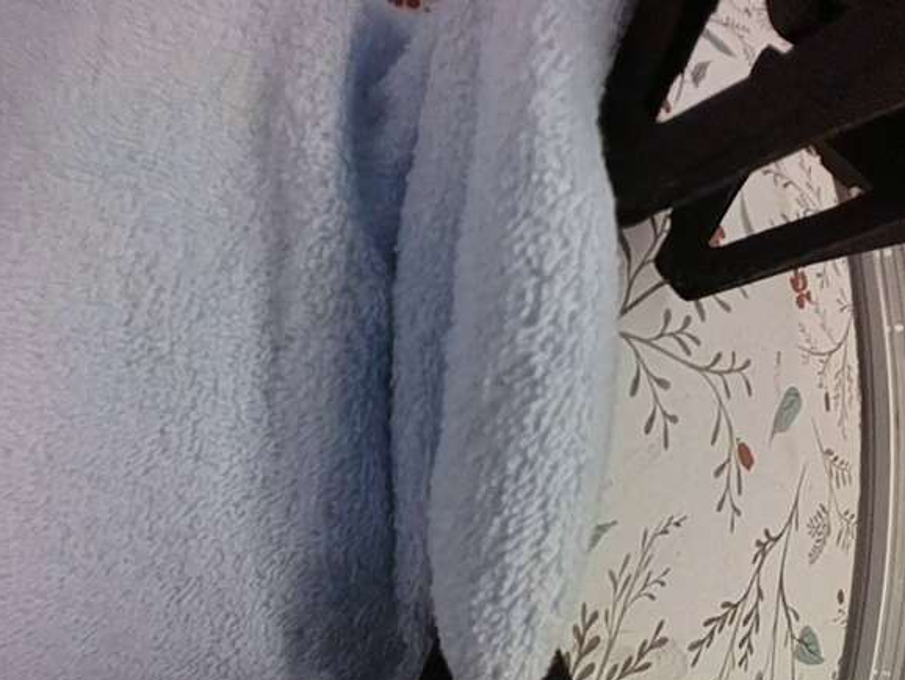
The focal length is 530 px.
**Question:** What is the distance that the fingertips are from the light blue terry towel seen at 281,207 in mm? Answer in a sentence.
**Answer:** That's about 89 mm.

